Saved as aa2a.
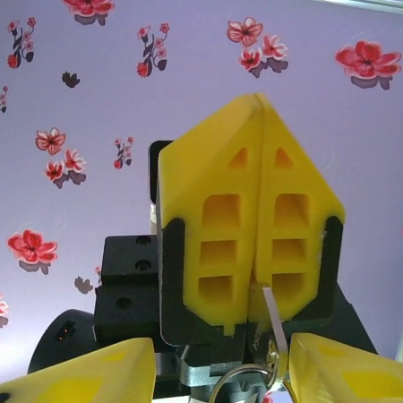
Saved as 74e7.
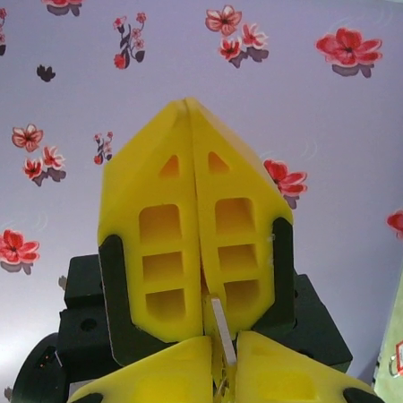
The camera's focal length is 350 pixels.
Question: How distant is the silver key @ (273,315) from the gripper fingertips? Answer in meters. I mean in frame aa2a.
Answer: 0.018 meters

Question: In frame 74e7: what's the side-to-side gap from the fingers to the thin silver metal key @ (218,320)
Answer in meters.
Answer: Left 0.001 meters

